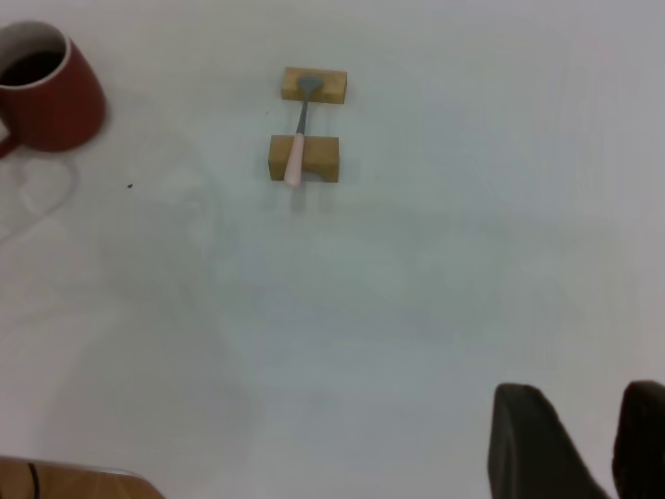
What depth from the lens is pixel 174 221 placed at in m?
0.548

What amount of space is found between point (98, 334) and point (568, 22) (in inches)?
22.02

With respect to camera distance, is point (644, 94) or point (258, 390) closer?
point (258, 390)

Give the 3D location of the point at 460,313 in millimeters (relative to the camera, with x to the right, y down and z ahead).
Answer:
(107, 47, 506)

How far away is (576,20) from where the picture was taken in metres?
0.673

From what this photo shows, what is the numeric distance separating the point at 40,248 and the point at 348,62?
1.119 feet

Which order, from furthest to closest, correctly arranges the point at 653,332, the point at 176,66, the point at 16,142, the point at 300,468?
the point at 176,66 → the point at 16,142 → the point at 653,332 → the point at 300,468

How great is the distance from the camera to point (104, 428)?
18.14 inches

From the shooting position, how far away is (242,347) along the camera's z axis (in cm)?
49.2

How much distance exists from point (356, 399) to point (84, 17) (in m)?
0.496

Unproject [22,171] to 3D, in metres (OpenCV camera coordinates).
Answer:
(-0.273, -0.075, 0.573)

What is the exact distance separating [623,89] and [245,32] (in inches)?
15.10

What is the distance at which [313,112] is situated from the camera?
609 mm

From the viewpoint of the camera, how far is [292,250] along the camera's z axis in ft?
1.753

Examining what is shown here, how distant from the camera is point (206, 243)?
1.764 feet

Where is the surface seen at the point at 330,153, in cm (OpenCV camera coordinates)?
(0.4, -8.8, 54.9)

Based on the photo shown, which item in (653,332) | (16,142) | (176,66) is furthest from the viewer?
(176,66)

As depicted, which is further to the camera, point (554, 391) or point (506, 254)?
point (506, 254)

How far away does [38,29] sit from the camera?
542 mm

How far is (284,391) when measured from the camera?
47.5 centimetres

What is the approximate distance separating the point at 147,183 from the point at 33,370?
184mm

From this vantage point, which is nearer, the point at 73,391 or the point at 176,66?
the point at 73,391

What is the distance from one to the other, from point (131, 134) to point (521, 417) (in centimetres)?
55.1
